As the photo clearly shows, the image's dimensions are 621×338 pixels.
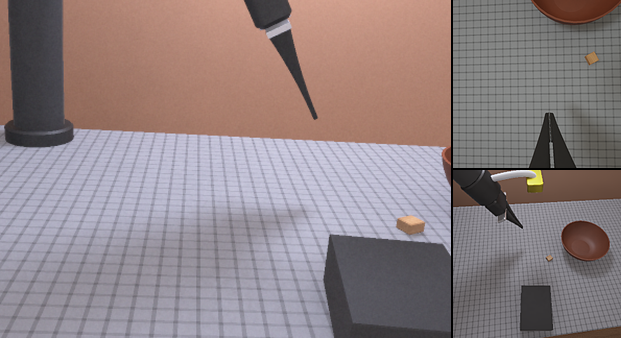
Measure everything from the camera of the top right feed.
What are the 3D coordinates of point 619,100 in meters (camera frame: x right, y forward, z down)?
(0.165, 0.232, 0.032)

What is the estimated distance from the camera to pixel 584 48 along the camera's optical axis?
242mm

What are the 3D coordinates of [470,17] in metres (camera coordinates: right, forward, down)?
(-0.142, 0.272, -0.141)

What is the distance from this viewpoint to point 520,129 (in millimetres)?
253

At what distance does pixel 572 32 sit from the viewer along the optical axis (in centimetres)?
24.6

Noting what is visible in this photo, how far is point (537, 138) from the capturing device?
0.25 meters

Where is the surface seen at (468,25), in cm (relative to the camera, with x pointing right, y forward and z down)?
(-14.5, 27.2, -12.5)

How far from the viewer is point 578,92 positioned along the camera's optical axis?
242 mm

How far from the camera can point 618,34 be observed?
23.5cm

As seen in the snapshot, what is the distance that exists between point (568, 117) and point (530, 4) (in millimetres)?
246

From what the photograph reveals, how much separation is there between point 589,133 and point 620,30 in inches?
8.45

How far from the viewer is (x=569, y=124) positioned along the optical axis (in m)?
0.24

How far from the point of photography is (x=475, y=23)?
0.27 m

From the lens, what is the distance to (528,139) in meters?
0.25
